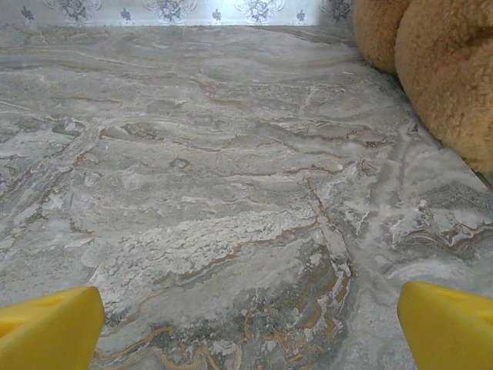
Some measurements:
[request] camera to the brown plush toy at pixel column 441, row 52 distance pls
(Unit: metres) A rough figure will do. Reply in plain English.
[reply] It's roughly 0.23 meters from the lens.
